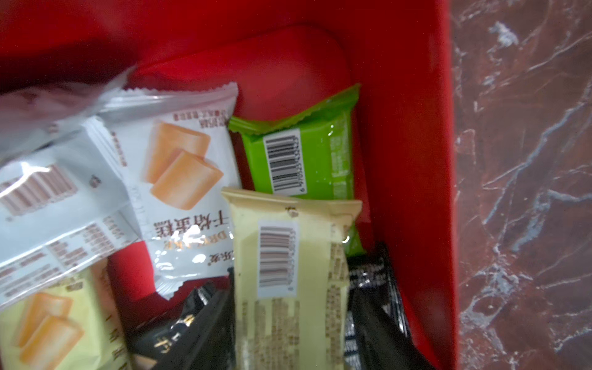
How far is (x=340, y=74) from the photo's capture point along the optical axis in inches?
3.70

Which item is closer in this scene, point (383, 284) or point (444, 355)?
point (444, 355)

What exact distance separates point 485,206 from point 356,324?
102mm

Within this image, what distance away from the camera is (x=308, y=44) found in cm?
8.9

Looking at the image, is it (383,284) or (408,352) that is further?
(383,284)

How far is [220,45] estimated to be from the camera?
0.280ft

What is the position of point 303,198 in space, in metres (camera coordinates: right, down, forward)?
(0.003, 0.005, 0.093)

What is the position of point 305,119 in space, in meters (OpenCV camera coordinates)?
(0.004, -0.025, 0.086)

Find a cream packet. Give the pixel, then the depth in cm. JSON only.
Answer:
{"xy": [288, 230], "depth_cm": 7.8}

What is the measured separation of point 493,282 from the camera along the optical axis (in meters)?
0.141

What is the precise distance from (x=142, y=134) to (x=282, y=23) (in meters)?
0.068

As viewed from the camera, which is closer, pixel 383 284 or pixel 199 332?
pixel 199 332

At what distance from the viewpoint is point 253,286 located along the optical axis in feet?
0.257

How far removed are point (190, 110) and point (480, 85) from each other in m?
0.135

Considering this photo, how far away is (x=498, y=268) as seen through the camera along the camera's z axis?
0.138 m

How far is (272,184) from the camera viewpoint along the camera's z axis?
0.090 metres

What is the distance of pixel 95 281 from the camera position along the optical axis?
9.2 cm

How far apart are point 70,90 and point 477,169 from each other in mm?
188
